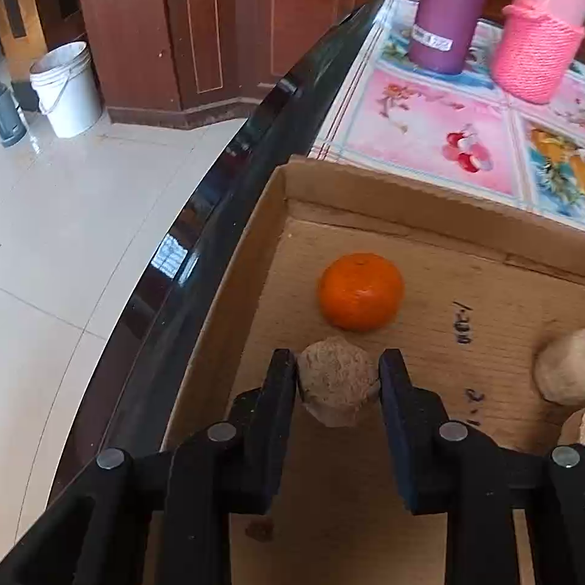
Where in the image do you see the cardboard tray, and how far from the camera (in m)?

462,217, 0.183 meters

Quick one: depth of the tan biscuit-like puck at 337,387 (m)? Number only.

0.111

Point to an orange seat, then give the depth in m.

Not in frame

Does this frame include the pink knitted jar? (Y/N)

Y

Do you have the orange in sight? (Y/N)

Y

